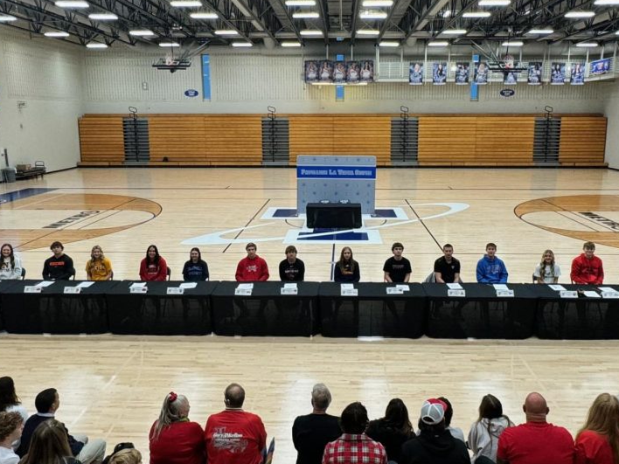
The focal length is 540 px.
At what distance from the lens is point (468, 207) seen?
727 inches

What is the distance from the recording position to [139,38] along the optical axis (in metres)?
29.9

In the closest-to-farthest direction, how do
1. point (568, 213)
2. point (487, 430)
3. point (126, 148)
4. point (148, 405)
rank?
1. point (487, 430)
2. point (148, 405)
3. point (568, 213)
4. point (126, 148)

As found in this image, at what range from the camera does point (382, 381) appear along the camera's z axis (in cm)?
665

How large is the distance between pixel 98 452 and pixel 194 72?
95.5ft

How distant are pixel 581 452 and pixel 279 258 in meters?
9.08

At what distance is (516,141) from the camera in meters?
30.3

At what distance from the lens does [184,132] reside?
103ft

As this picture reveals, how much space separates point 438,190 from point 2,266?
671 inches

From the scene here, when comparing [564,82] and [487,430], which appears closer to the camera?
[487,430]

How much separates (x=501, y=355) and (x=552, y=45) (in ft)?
88.4

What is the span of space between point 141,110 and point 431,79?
16681 millimetres

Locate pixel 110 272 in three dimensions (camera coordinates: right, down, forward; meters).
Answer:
(-3.44, 0.68, 9.62)

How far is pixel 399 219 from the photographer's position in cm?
1659

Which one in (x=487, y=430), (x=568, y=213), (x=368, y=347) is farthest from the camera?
(x=568, y=213)

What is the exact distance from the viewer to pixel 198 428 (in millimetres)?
4046

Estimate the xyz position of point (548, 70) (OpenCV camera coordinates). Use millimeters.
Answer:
(13085, -8851, 28905)

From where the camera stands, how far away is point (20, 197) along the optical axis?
2135 cm

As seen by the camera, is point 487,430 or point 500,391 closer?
point 487,430

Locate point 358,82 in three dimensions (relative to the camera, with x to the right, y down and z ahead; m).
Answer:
(2.51, -7.64, 27.37)

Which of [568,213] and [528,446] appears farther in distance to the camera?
[568,213]

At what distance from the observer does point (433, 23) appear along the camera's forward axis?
2517cm

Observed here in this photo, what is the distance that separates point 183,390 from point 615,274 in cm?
886
